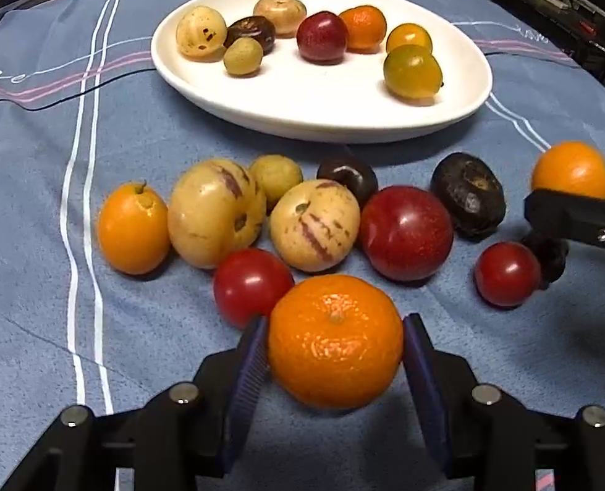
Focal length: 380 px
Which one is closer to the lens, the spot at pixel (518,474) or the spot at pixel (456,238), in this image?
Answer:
the spot at pixel (518,474)
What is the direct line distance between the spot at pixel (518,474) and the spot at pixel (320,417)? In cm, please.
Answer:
9.0cm
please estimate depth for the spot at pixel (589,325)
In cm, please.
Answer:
15.3cm
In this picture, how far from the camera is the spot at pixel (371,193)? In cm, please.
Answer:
17.7cm
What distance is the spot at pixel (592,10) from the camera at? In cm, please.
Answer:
89.5cm
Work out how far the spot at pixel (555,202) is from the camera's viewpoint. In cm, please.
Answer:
12.0cm
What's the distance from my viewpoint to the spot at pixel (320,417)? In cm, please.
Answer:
13.0cm
